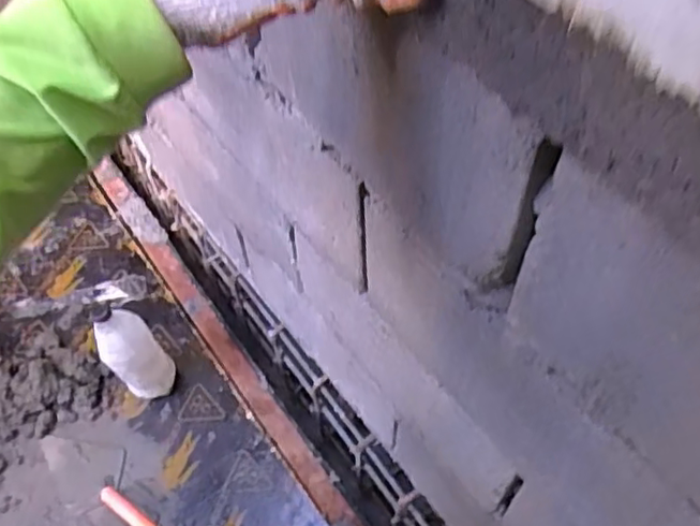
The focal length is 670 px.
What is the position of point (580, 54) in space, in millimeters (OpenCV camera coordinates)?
(92, -83, 263)

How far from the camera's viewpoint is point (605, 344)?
1.321 ft

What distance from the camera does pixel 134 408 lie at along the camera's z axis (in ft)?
4.257

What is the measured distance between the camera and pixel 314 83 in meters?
0.555

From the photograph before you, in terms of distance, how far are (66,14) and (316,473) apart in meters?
1.046

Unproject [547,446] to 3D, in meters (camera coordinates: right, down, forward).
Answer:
(0.160, 0.149, 0.540)

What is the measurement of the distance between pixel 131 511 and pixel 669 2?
47.10 inches

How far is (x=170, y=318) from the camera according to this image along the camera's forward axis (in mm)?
1395

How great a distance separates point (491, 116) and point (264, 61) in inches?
12.45

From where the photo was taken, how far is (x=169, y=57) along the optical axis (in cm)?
32.3

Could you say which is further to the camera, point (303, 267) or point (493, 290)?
point (303, 267)

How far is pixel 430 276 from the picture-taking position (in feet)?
1.873

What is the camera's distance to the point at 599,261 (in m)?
0.366

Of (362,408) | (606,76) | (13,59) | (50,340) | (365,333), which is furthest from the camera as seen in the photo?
(50,340)

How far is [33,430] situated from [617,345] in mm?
1190

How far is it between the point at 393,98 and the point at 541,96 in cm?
16.8

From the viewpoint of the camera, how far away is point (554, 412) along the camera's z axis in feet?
1.650

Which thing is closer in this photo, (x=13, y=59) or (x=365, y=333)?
(x=13, y=59)

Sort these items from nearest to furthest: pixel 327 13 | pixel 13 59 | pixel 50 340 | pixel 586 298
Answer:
pixel 13 59, pixel 586 298, pixel 327 13, pixel 50 340

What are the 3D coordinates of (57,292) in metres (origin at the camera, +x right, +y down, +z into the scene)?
(-0.620, 0.063, 1.439)

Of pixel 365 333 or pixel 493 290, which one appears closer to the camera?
pixel 493 290

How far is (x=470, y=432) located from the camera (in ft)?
2.323

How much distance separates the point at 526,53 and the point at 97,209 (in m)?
1.422
